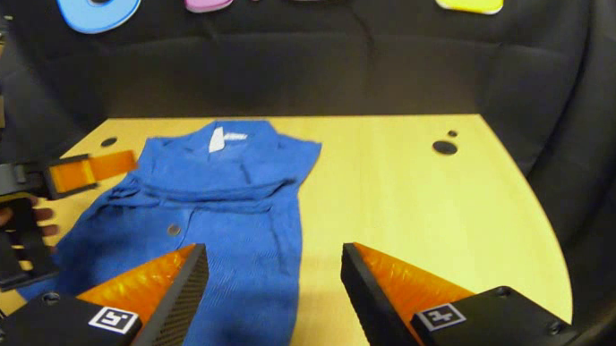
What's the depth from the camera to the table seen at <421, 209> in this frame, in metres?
0.424
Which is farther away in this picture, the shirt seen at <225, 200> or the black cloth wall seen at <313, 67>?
black cloth wall
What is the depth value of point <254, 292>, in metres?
0.319
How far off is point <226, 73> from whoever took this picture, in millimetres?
610
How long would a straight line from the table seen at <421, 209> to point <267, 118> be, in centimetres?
45.4
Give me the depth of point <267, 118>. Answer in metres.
0.700
